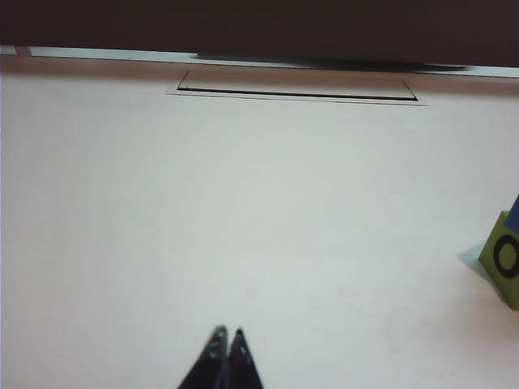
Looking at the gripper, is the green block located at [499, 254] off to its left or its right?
right
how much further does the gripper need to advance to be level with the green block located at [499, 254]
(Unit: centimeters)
15.4
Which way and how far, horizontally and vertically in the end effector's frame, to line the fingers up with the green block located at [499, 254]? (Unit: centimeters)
right: 17.9, then down: 9.1
